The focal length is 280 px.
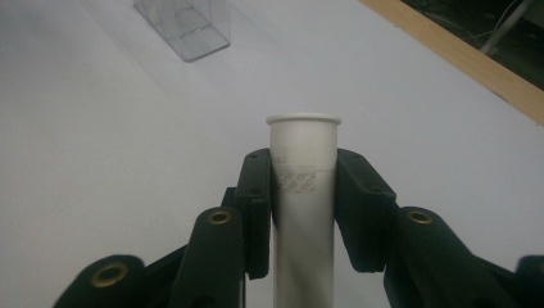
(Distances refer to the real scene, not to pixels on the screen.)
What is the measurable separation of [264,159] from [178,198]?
14.7 centimetres

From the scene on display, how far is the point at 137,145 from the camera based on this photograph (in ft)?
0.768

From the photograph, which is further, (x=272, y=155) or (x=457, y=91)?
(x=457, y=91)

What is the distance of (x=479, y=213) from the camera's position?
0.234m

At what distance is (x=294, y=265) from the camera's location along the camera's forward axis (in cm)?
8.4

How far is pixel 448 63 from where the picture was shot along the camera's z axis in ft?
1.115

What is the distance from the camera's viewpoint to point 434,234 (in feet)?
0.202

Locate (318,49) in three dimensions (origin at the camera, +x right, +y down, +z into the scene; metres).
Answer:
(0.056, -0.125, 0.328)

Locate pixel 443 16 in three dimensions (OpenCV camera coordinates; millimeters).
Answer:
(1043, -843, 1675)

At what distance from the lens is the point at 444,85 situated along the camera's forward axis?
1.041 feet

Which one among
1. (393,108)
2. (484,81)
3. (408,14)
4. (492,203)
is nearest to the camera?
(492,203)

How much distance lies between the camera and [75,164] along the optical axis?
0.219 meters

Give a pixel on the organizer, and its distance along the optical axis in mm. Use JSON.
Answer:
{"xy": [186, 25], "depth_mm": 265}

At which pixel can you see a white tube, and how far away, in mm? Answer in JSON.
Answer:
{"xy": [303, 193], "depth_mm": 81}

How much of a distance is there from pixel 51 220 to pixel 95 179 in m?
0.038

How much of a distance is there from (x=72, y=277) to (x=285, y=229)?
17.2 centimetres

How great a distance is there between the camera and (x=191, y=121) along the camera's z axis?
25.4 cm

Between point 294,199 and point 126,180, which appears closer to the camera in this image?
point 294,199

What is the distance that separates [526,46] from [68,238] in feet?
7.324
